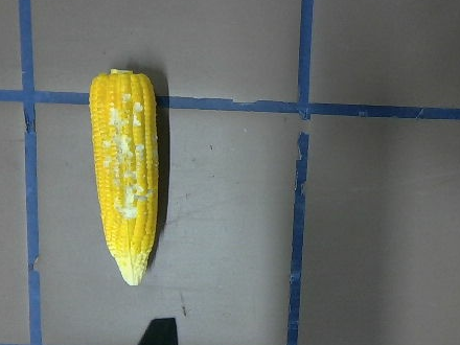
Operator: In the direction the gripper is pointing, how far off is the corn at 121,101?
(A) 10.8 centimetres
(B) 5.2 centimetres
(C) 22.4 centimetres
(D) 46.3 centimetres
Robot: (C) 22.4 centimetres
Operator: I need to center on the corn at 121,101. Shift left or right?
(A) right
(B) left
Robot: (B) left
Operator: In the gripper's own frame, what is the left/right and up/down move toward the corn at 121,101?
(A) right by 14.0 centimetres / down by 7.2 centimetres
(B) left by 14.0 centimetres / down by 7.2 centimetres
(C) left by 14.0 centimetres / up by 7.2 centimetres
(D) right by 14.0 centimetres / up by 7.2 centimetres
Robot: (C) left by 14.0 centimetres / up by 7.2 centimetres
